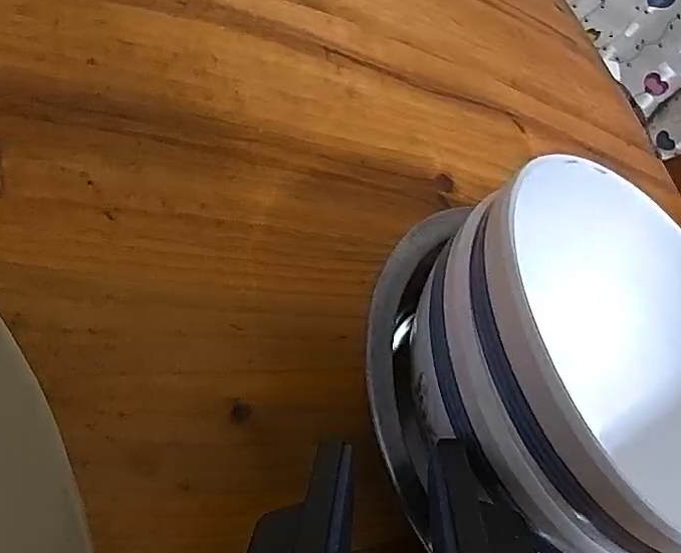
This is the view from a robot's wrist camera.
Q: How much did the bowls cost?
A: I can't tell from the photo what the bowls cost.
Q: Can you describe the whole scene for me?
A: A stack of striped bowls, white on the inside, sits in a shiny metal dish on a wooden surface with visible grain and knots. The dark fingers of a gripper reach in from the bottom, with one of them close to the edge of the dish. Part of a pale rounded object shows at the left, and a light patterned material is in the top right corner.
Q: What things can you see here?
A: I can see stacked bowls, a metal dish, a wooden surface, dark gripper fingers, part of a pale rounded object and some light patterned material.
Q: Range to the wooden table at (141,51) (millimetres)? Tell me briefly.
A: The estimated depth of the wooden table at (141,51) from the camera is 197 mm.
